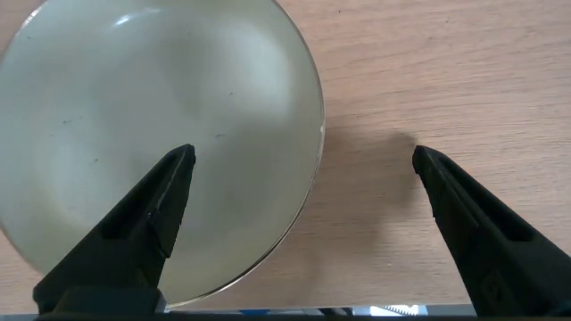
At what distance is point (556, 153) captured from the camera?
13.5 centimetres

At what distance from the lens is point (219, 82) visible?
151mm

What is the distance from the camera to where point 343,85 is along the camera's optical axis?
14.7 cm

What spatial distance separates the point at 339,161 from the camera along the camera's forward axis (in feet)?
0.473

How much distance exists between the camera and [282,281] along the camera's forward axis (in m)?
0.143

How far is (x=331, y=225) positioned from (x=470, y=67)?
0.104 meters

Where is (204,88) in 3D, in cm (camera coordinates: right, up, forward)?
(-4.2, 3.8, 15.2)

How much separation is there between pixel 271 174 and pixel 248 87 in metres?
0.046

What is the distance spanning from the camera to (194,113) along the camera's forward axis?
0.152 meters

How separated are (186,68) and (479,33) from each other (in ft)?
0.491

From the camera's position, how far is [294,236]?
0.144 meters

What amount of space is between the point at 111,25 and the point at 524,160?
0.715 feet

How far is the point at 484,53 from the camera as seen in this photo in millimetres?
142

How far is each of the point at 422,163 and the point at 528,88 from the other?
2.88 inches

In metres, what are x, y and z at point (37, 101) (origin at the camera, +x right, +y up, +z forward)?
(-0.130, 0.031, 0.152)

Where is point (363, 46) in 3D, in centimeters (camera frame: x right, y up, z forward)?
(4.0, 5.8, 14.7)

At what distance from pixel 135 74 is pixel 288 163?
0.097 m

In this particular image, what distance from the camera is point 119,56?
156 mm
